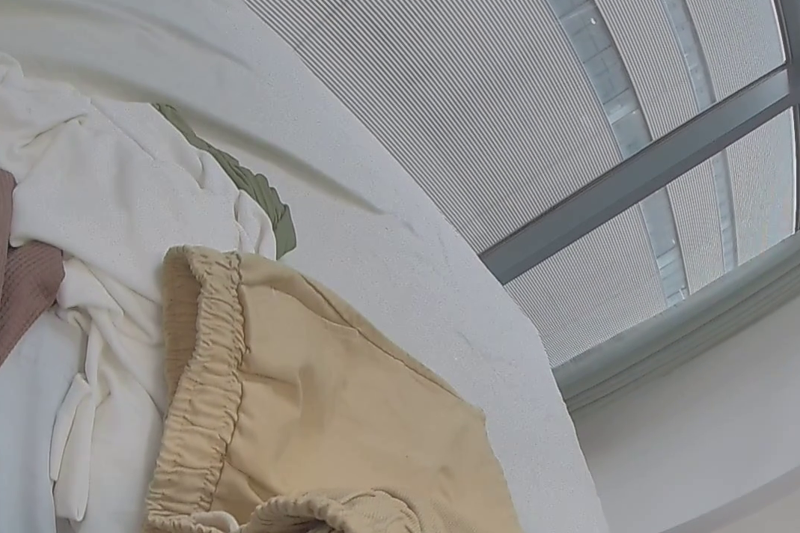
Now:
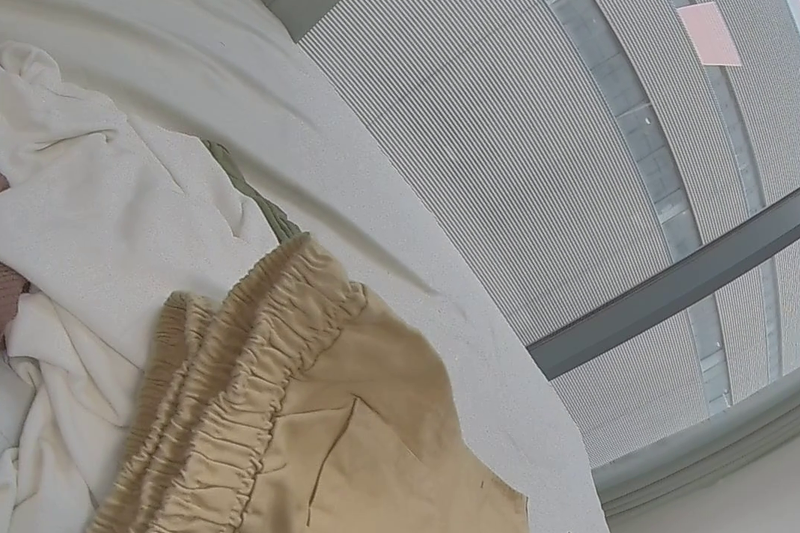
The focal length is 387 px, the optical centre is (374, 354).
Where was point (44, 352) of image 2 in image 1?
[89, 300]
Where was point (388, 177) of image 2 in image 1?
[326, 105]
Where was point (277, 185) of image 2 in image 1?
[223, 132]
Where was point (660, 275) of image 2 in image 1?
[604, 176]
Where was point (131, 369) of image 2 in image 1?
[152, 305]
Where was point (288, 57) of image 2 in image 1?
out of view
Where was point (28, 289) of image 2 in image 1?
[64, 256]
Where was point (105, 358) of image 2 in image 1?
[132, 299]
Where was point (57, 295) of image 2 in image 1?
[87, 257]
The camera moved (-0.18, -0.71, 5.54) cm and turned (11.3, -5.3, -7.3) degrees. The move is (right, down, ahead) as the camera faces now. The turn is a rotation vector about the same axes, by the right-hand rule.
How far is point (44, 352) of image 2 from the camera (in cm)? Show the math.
In image 1: (89, 300)
Lens distortion: too large to triangulate
Depth by eye ≈ 9.7 cm
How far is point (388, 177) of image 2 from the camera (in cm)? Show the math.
In image 1: (326, 105)
Lens distortion: too large to triangulate
Depth by eye ≈ 73.9 cm
